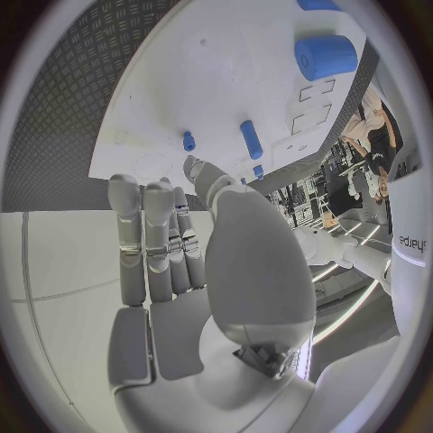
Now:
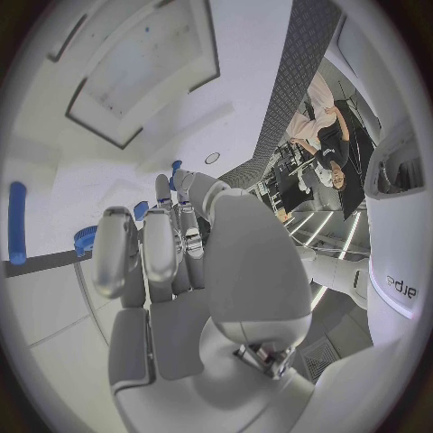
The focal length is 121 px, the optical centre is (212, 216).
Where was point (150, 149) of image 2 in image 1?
[288, 131]
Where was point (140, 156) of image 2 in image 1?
[282, 133]
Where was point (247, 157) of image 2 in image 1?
[316, 148]
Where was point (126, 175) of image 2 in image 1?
[270, 140]
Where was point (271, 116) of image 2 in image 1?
[334, 125]
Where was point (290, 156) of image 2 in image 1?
[341, 155]
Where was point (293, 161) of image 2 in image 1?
[344, 160]
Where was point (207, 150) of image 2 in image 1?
[303, 138]
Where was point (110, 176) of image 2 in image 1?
[265, 137]
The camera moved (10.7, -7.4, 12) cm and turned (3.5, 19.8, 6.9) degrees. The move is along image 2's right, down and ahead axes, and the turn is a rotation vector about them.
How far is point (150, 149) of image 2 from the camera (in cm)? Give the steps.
In image 1: (288, 131)
Lens distortion: too large to triangulate
Depth ≈ 9.0 cm
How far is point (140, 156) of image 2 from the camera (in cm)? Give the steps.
In image 1: (282, 133)
Lens distortion: too large to triangulate
Depth ≈ 9.1 cm
